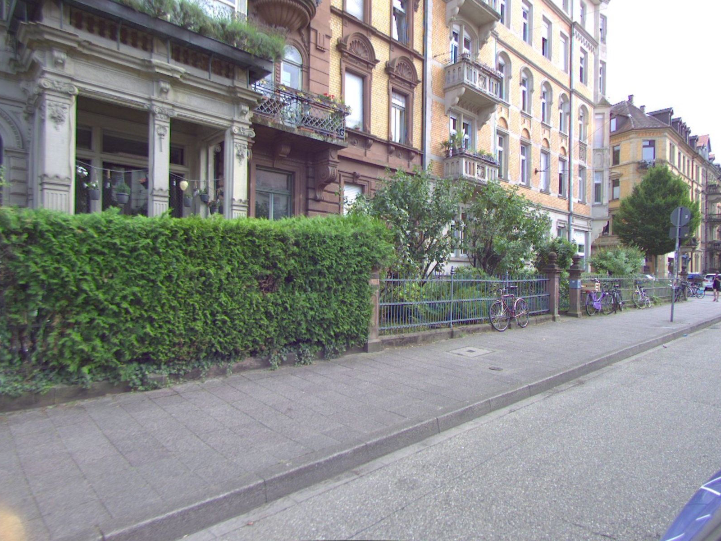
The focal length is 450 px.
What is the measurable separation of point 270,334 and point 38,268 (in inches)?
108

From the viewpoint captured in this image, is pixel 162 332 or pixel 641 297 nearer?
pixel 162 332

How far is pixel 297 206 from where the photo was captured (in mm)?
13841

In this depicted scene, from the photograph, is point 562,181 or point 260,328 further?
point 562,181

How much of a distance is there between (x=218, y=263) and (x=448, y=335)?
201 inches

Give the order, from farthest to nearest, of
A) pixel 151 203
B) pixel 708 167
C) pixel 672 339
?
pixel 708 167 > pixel 672 339 > pixel 151 203

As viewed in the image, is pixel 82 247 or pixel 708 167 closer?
pixel 82 247

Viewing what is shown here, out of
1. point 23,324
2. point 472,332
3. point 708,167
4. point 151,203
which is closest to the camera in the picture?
point 23,324

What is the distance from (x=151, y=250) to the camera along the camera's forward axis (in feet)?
16.5

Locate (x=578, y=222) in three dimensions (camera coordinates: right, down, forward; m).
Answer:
(13.92, -2.98, 28.73)

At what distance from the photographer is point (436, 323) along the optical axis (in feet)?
30.3

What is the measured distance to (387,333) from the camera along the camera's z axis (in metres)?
8.65

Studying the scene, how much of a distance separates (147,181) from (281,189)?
16.3 feet

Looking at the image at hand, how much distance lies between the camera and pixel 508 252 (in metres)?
12.3

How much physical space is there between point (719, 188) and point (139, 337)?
74.9 metres

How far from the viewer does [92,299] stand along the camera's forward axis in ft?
15.4

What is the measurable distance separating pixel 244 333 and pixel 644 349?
8.13 meters

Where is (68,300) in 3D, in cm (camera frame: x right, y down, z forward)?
(-301, 30, 458)

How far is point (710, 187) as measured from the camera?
59.7m

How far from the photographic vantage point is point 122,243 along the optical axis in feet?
15.8

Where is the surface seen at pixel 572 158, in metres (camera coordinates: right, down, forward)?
(13.37, -6.82, 28.23)

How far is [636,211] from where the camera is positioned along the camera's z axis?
32.3 meters

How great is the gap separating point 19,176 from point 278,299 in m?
6.81
